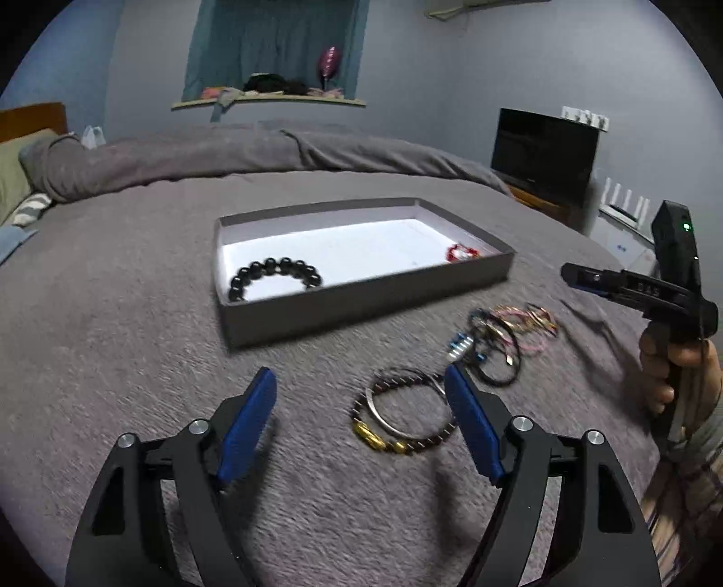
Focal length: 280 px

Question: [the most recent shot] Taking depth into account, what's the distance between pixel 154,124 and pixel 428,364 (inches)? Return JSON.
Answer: {"answer_in": 99.0}

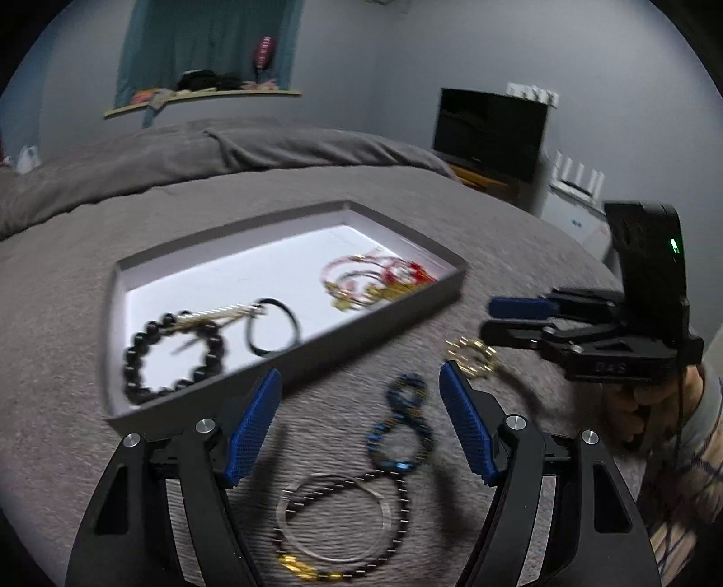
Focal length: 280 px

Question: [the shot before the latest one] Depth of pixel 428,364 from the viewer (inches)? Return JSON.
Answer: {"answer_in": 7.0}

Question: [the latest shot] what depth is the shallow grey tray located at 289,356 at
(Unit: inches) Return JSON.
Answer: {"answer_in": 5.5}

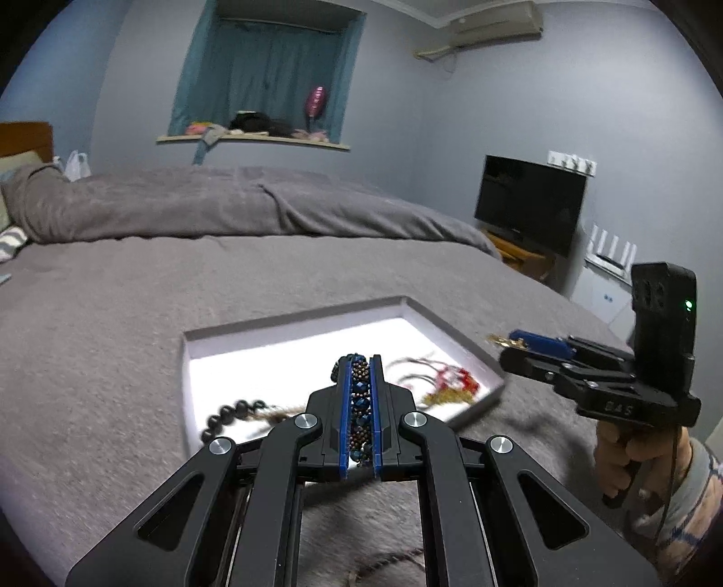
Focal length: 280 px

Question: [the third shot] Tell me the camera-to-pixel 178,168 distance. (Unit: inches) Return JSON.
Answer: {"answer_in": 37.9}

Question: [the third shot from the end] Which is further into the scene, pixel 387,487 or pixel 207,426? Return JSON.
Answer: {"answer": "pixel 387,487"}

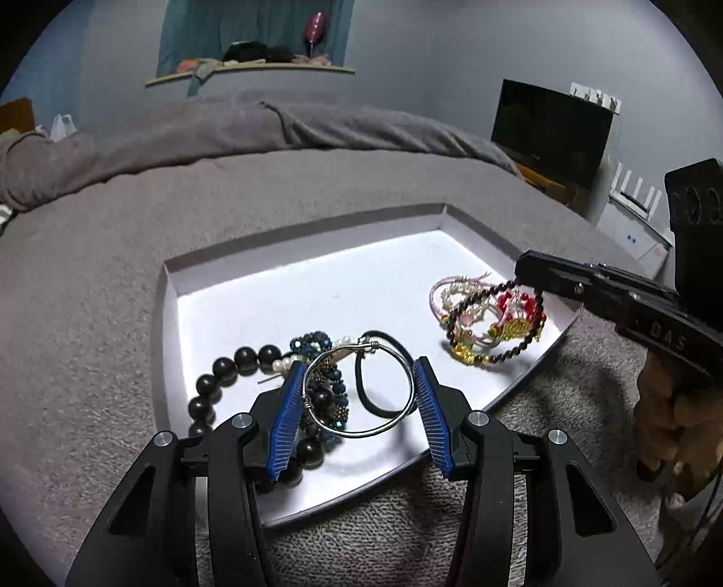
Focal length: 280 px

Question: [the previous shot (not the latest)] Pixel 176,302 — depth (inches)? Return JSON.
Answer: {"answer_in": 13.6}

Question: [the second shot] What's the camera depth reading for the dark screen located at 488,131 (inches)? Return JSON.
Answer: {"answer_in": 47.3}

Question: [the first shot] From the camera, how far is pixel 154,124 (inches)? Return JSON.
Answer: {"answer_in": 55.2}

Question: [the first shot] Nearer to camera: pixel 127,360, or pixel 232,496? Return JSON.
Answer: {"answer": "pixel 232,496"}

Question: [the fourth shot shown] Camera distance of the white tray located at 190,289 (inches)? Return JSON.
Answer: {"answer_in": 7.7}

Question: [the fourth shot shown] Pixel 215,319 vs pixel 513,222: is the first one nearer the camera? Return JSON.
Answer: {"answer": true}

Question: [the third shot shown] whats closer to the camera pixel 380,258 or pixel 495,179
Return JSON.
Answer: {"answer": "pixel 380,258"}

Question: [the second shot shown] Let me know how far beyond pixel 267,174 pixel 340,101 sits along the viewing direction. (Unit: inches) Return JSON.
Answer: {"answer_in": 56.3}

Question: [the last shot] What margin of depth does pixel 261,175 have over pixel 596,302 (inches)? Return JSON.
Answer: {"answer_in": 12.5}

